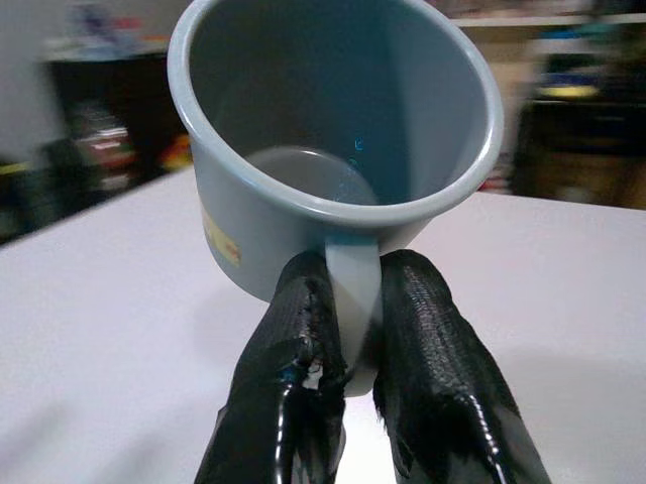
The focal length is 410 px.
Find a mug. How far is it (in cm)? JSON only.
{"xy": [288, 143], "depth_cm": 16.9}
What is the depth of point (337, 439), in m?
0.066
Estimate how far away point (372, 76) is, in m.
0.140
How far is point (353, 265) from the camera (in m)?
0.082
